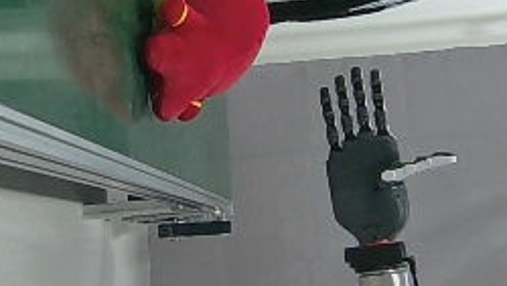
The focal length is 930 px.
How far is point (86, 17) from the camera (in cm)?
68.1
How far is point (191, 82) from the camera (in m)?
0.905
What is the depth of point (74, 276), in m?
1.286
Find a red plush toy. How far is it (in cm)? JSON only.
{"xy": [213, 17], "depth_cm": 89.8}
